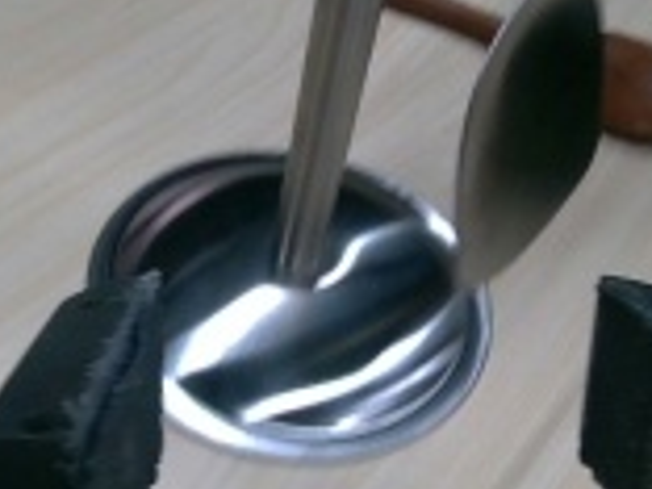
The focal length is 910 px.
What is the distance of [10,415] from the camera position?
0.070 metres

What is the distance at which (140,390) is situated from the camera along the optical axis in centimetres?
8.6

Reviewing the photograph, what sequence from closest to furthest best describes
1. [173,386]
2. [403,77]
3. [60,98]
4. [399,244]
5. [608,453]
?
1. [608,453]
2. [173,386]
3. [399,244]
4. [60,98]
5. [403,77]

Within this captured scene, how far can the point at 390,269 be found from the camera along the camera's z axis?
346mm

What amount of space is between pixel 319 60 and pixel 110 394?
7.66 inches

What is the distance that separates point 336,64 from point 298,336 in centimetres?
10.0

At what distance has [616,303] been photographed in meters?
0.096

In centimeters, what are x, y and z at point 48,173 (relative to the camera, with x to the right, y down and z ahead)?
(-11.1, -2.8, 36.0)

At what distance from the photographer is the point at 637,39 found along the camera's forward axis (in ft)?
1.530

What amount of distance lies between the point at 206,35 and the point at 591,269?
211 mm

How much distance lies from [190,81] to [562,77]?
221 mm

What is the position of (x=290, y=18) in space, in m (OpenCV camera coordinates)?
(-0.018, -0.114, 0.466)

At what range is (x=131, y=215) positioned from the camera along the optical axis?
345mm

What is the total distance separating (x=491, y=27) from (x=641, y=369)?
0.400 metres

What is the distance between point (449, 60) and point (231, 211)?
16.5 cm

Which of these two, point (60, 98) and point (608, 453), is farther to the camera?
point (60, 98)

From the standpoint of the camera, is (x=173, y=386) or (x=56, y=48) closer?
(x=173, y=386)

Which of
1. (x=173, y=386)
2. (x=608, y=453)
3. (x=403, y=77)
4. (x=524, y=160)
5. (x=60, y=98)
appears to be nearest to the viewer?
(x=608, y=453)

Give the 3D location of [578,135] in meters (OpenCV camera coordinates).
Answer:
(0.069, -0.029, 0.252)

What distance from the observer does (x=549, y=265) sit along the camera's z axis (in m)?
0.370

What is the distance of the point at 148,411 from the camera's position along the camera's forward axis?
0.090 m

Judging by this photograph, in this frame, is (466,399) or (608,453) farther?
(466,399)

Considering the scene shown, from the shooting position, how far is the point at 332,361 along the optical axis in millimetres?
310
